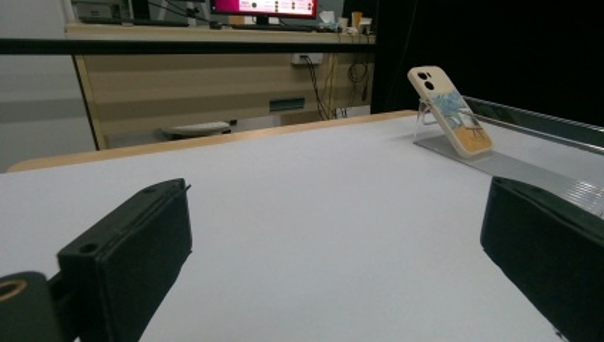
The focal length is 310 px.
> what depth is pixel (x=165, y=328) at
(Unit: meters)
roughly 0.188 meters
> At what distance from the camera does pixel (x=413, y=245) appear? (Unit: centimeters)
roughly 27.0 centimeters
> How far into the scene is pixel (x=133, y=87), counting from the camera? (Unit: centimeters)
roughly 129.8 centimeters
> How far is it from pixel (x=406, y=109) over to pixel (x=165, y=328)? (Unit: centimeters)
roughly 151.7 centimeters
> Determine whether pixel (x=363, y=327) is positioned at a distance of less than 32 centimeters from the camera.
yes
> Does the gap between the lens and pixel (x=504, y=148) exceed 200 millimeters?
yes
